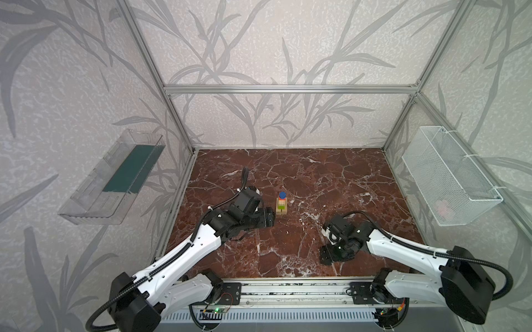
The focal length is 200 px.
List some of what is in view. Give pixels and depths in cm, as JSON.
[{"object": "wide striped wood block", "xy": [281, 202], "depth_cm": 92.2}, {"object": "aluminium base rail", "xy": [310, 293], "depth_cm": 76.5}]
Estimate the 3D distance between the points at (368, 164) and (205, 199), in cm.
90.9
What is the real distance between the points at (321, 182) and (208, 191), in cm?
59.1
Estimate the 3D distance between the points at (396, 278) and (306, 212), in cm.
43.9
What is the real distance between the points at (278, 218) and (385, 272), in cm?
46.5
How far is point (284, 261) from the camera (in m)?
0.829
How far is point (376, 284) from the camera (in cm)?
67.0
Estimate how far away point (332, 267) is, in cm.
81.6
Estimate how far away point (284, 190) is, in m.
1.051
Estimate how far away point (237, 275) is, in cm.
80.0
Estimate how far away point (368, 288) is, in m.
0.760
